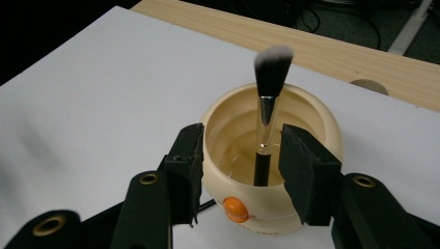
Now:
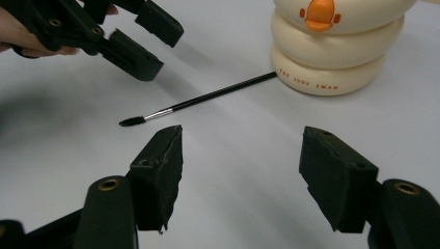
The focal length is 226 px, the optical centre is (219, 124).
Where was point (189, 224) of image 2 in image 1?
out of view
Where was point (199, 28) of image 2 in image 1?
[148, 126]
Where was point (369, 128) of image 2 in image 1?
out of view
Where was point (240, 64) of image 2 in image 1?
hidden
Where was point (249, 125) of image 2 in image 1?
out of view
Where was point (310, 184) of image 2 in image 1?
on the gripper
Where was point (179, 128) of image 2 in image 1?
on the gripper
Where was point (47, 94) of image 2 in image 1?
out of view
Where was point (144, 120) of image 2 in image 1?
out of view
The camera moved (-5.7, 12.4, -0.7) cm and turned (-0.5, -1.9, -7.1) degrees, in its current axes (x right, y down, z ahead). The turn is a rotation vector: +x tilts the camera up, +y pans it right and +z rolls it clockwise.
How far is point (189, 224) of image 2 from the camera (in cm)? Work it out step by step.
Same point in image 1: out of view, so can't triangulate
Depth by eye: about 16.8 cm
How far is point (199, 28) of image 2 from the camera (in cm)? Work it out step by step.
Same point in image 1: (148, 126)
Lens distortion: small
Without the rotation = (148, 126) rotated by (0.5, 1.9, 7.1) degrees = (157, 116)
Shift in y = 116 - 28 = 88 px
Pixels from centre = 116 - 124 = -8 px
Depth = (focal length * move down - pixels from centre * move ahead) / shift = (226 * 12.4 - (-8) * (-0.7)) / 88 = (2802.4 - 5.6) / 88 = 2796.8 / 88 = 31.8 cm
